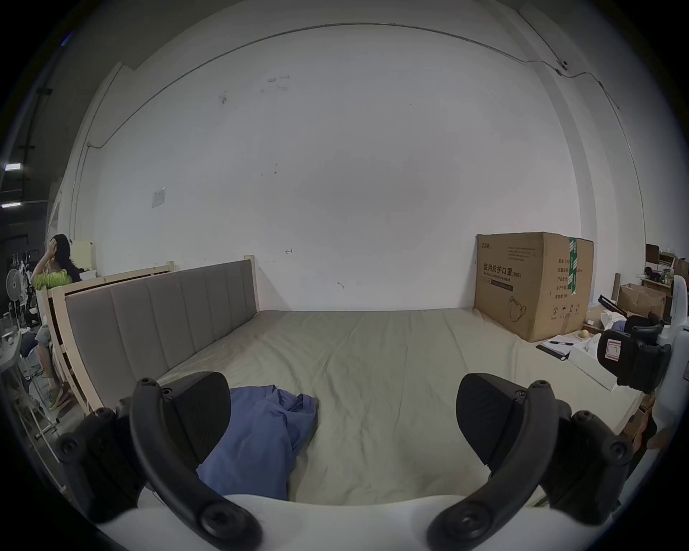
estimated 3D distance, the surface at (231,328) to the surface at (391,128)	1.58 m
range the surface at (182,349) to the surface at (473,175)	1.89 m
direct distance the surface at (384,276)–the surface at (231,120)	1.72 m
